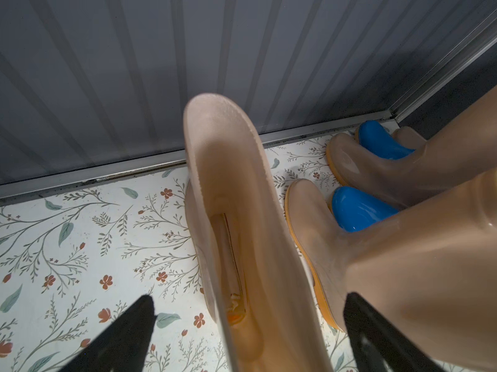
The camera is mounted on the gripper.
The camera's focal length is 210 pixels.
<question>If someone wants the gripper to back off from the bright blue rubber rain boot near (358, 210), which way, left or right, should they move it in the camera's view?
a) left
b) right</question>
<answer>a</answer>
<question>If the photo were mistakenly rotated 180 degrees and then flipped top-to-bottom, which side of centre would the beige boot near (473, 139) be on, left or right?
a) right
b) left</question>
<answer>b</answer>
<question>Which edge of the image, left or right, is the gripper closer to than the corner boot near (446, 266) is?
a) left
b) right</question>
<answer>a</answer>
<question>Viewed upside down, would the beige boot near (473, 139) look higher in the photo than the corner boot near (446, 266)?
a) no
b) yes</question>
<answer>a</answer>
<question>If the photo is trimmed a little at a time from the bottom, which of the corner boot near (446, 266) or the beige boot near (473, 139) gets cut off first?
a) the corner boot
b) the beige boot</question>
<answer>a</answer>
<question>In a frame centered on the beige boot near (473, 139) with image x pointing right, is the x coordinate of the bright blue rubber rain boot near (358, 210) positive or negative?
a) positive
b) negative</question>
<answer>b</answer>
